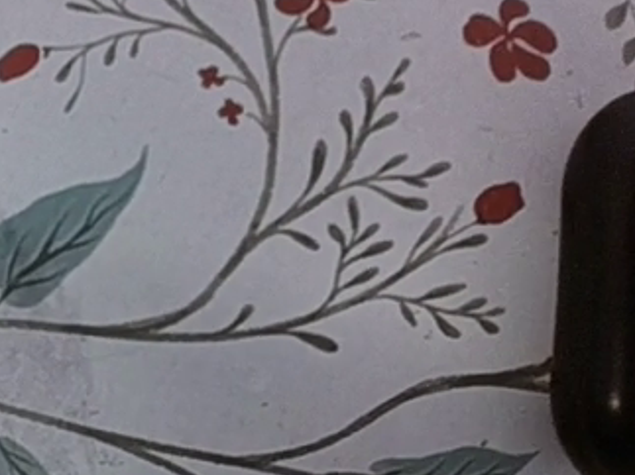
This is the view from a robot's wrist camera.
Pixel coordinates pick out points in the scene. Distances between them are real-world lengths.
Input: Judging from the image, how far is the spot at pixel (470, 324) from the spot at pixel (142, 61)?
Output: My estimate is 6.8 cm.
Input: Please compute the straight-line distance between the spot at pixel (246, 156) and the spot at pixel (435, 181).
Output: Around 3.1 cm.
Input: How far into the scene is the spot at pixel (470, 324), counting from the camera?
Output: That's 10.8 cm.
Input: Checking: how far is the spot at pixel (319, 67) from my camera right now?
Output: Approximately 10.7 cm.
